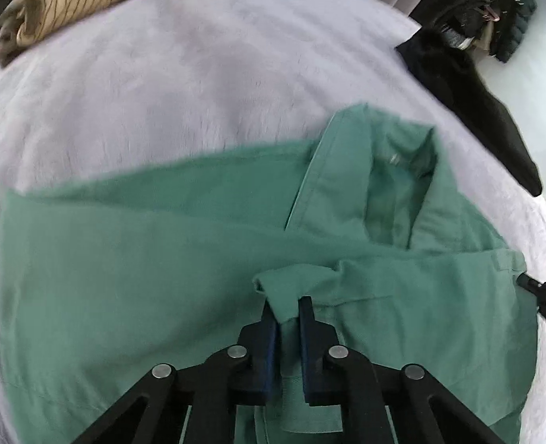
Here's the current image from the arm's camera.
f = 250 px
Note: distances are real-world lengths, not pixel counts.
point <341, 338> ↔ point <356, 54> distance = 35.1 cm
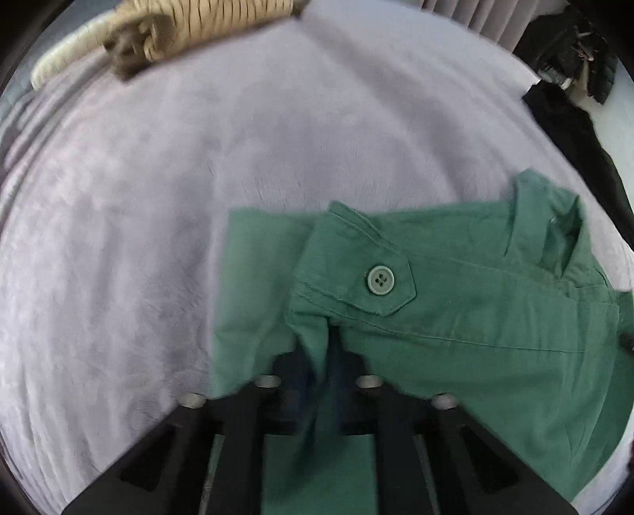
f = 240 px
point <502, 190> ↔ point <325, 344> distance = 20.4 cm
